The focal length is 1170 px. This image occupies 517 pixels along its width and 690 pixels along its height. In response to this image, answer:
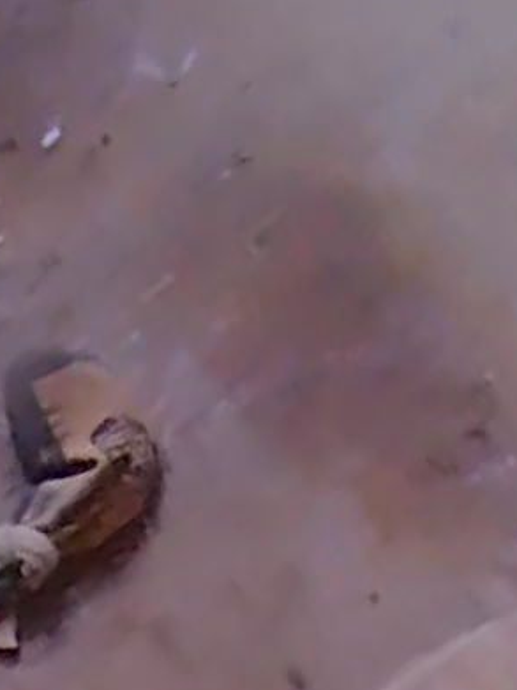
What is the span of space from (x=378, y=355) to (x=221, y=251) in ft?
0.44

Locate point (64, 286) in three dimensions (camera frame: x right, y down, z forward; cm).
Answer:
(-13.5, -4.0, 81.0)

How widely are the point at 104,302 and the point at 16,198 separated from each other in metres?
0.10

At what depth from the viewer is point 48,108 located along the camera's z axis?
0.84 m

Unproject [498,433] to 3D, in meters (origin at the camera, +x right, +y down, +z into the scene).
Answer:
(0.162, 0.059, 0.829)

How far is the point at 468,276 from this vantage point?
2.880 feet

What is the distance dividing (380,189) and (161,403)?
0.24 m

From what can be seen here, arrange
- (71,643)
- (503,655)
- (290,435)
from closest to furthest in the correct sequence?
(503,655)
(71,643)
(290,435)

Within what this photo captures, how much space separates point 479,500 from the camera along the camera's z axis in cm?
80.3

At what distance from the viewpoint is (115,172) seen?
84.7 cm

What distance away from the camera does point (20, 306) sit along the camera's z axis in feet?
2.61

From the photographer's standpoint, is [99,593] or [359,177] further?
[359,177]

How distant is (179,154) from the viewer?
857 millimetres

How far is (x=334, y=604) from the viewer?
2.525ft

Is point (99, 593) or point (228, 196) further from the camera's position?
point (228, 196)

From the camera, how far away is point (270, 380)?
0.83 m

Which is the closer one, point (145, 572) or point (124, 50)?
point (145, 572)

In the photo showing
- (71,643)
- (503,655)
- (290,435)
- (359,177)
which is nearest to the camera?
(503,655)

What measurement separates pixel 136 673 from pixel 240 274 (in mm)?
282

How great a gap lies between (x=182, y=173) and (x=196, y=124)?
0.04 metres

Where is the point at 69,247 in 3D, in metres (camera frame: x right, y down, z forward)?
(-0.134, -0.069, 0.822)

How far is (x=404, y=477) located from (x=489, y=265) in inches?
7.10

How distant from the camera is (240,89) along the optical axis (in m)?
0.89
